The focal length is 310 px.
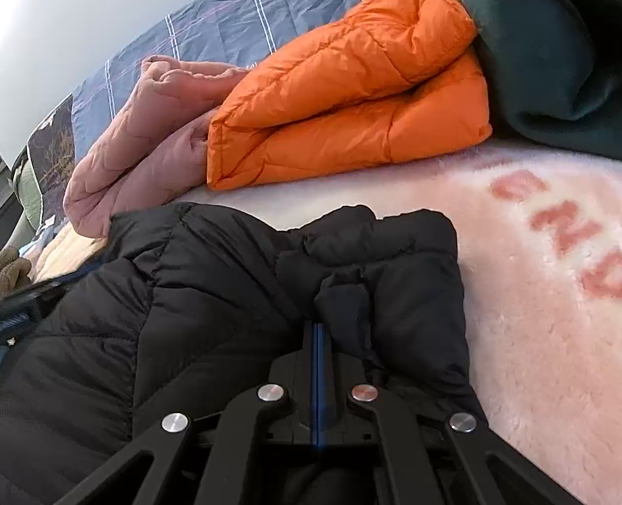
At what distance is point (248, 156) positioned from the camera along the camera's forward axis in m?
0.207

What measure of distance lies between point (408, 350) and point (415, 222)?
4.7cm

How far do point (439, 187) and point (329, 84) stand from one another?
88mm

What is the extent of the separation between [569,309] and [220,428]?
0.115 meters

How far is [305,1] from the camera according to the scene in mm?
714

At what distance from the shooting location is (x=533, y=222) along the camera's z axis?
112 mm

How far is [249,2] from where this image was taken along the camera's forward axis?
0.740 meters

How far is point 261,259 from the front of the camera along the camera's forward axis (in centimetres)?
12.7

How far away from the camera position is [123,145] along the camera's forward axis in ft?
0.807

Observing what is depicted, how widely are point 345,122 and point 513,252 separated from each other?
0.403 ft

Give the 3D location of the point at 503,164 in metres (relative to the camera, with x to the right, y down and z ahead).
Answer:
(0.106, -0.050, 0.146)

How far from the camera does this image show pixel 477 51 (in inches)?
5.67

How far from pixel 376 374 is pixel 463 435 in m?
0.039

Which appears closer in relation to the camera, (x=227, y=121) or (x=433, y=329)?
(x=433, y=329)

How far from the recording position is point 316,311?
0.114 m

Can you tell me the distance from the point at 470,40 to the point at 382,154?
0.093 meters

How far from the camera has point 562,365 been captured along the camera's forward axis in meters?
0.072

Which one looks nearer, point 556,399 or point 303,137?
point 556,399

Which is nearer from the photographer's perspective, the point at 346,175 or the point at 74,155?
the point at 346,175

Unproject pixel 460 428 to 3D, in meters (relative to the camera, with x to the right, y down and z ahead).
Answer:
(0.036, 0.042, 0.061)

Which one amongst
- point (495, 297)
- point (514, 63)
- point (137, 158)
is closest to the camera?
point (495, 297)

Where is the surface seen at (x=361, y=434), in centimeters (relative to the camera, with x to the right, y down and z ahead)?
(1.2, 4.4, 6.7)

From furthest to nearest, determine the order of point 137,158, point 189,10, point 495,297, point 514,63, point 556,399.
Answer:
point 189,10, point 137,158, point 514,63, point 495,297, point 556,399
